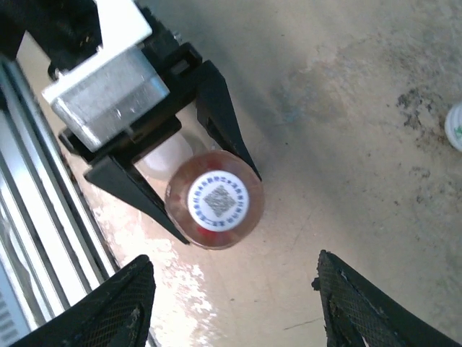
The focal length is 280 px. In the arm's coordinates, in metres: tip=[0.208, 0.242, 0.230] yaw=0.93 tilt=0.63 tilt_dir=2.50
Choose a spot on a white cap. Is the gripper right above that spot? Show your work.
White cap: pixel (219, 199)
Where the gripper would land: (235, 230)
Error right in the picture: about -0.009 m
Error up in the picture: about 0.025 m
Picture right, in the arm's axes = (cos(yaw), sin(yaw)) = (cos(0.93), sin(0.93)) = (0.598, 0.802)
Picture up, in the arm's axes = (-sin(yaw), cos(yaw)) = (-0.802, 0.598)
Move = error right * picture right + error up * picture up = -0.009 * (0.598, 0.802) + 0.025 * (-0.802, 0.598) = (-0.025, 0.008) m
Target = tip + move = (0.208, 0.242) + (-0.025, 0.008) = (0.183, 0.250) m
Distance to move = sqrt((-0.025)^2 + 0.008^2) = 0.026 m
Lined up (within 0.02 m)? 0.026 >= 0.02, so no
